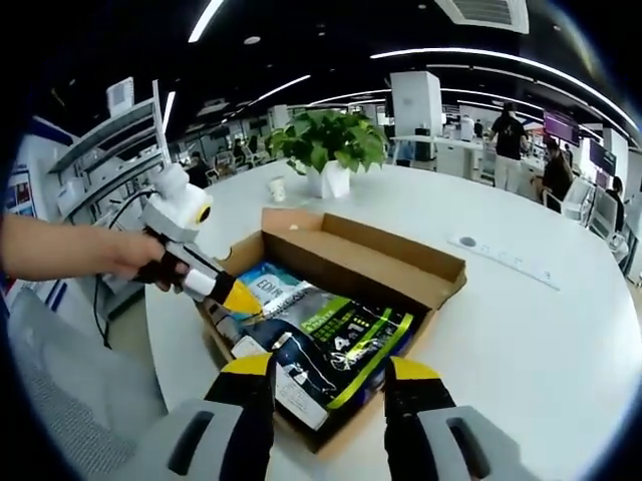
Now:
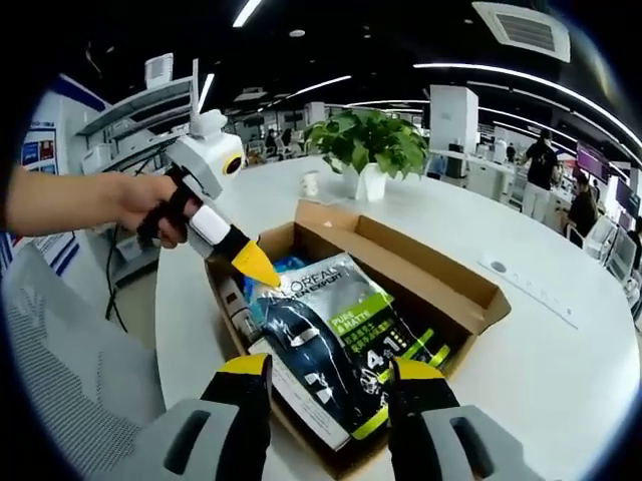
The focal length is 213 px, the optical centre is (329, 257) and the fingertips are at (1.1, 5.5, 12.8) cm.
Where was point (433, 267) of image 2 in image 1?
[399, 251]
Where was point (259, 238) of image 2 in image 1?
[231, 251]
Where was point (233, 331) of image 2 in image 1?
[218, 338]
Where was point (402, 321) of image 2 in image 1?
[364, 308]
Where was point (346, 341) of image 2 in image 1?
[315, 336]
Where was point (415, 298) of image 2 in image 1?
[378, 285]
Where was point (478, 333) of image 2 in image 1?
[438, 307]
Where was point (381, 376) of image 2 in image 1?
[349, 353]
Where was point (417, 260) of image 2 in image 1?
[382, 247]
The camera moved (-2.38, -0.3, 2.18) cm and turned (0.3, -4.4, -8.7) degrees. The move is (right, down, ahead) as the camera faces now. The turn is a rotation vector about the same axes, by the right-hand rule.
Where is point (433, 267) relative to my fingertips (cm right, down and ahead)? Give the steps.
In image 1: (399, 251)
Lens distortion: too large to triangulate
Depth by eye ≈ 30.9 cm
Right of the camera ≈ 16.6 cm
Down from the camera ≈ 1.4 cm
From the fingertips = (right, down, depth) − fingertips = (16.6, 1.4, 30.9) − (1.1, 5.5, 12.8) = (15.5, -4.1, 18.1) cm
If I closed now, would that point be between the fingertips? no
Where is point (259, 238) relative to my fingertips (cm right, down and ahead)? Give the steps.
In image 1: (231, 251)
Lens distortion: small
Without the rotation = (231, 251) rotated by (-0.3, 4.4, 8.7) degrees = (252, 239)
Parallax in x = 252 − 259 = -7 px, too small to triangulate
Depth by eye ≈ 30.3 cm
Right of the camera ≈ -10.4 cm
Down from the camera ≈ -2.8 cm
From the fingertips = (right, down, depth) − fingertips = (-10.4, -2.8, 30.3) − (1.1, 5.5, 12.8) = (-11.5, -8.3, 17.5) cm
If I closed now, would that point be between the fingertips? no
